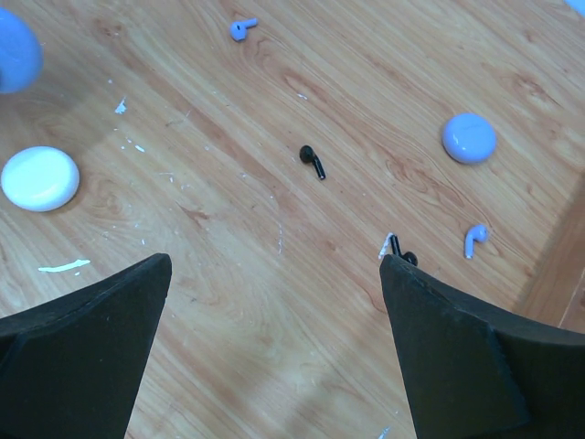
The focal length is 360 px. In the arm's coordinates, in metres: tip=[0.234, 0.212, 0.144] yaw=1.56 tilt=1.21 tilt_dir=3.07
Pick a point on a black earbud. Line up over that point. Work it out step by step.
Black earbud: pixel (307, 155)
Going straight down, the gripper lands at: (252, 298)
Error right in the image: about 0.042 m
Error up in the image: about 0.118 m
Image right, in the arm's axes = (cos(yaw), sin(yaw)) = (cos(1.56), sin(1.56)) = (0.011, 1.000)
Image up, in the arm's axes = (-sin(yaw), cos(yaw)) = (-1.000, 0.011)
Move = error right * image right + error up * image up = 0.042 * (0.011, 1.000) + 0.118 * (-1.000, 0.011) = (-0.118, 0.043) m
Goal = tip + move = (0.234, 0.212) + (-0.118, 0.043) = (0.116, 0.255) m
Distance to move = sqrt((-0.118)^2 + 0.043^2) = 0.126 m
Already lined up (within 0.02 m)? 0.126 >= 0.02, so no
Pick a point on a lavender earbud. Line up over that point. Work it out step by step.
Lavender earbud: pixel (478, 233)
Going straight down, the gripper lands at: (252, 298)
Error right in the image: about 0.194 m
Error up in the image: about 0.057 m
Image right, in the arm's axes = (cos(yaw), sin(yaw)) = (cos(1.56), sin(1.56)) = (0.011, 1.000)
Image up, in the arm's axes = (-sin(yaw), cos(yaw)) = (-1.000, 0.011)
Move = error right * image right + error up * image up = 0.194 * (0.011, 1.000) + 0.057 * (-1.000, 0.011) = (-0.055, 0.195) m
Goal = tip + move = (0.234, 0.212) + (-0.055, 0.195) = (0.179, 0.407) m
Distance to move = sqrt((-0.055)^2 + 0.195^2) = 0.203 m
Already lined up (within 0.02 m)? 0.203 >= 0.02, so no
